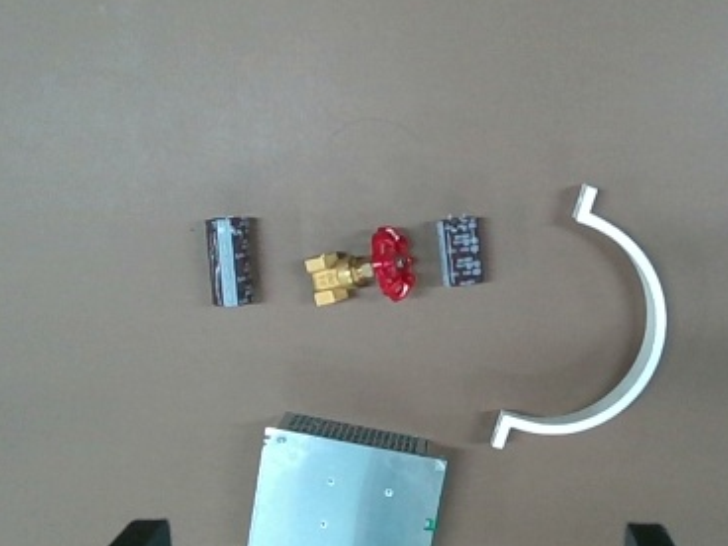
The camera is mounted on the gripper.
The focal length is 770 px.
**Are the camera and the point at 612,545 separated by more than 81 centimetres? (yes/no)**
no

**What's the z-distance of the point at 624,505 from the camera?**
approx. 56.2 centimetres

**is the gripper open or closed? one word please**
open

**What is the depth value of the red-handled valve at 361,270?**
approx. 53.7 centimetres

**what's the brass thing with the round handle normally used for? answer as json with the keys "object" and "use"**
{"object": "valve", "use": "controlling the flow of liquid or gas through a pipe"}

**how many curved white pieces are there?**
just one

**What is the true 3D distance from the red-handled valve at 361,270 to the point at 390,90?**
approx. 12.9 centimetres

